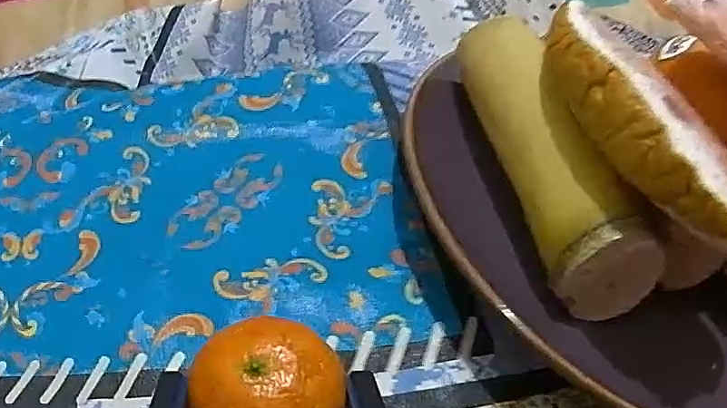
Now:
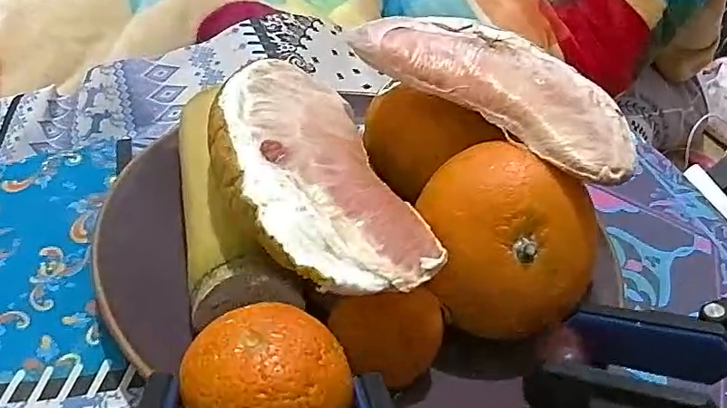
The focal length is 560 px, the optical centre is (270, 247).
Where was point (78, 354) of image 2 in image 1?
[401, 315]
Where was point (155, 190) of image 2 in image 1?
[450, 125]
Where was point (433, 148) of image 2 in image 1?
out of view
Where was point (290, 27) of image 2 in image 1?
out of view
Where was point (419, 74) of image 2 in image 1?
out of view
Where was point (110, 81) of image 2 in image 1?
out of view
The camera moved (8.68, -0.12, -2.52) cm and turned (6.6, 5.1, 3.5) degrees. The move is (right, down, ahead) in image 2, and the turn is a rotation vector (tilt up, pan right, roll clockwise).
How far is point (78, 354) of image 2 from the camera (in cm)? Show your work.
Same point in image 1: (401, 315)
Lens distortion: too large to triangulate
Depth ≈ 17.4 cm
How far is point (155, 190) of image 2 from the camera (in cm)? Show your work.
Same point in image 1: (450, 125)
Lens distortion: too large to triangulate
Depth ≈ 21.3 cm
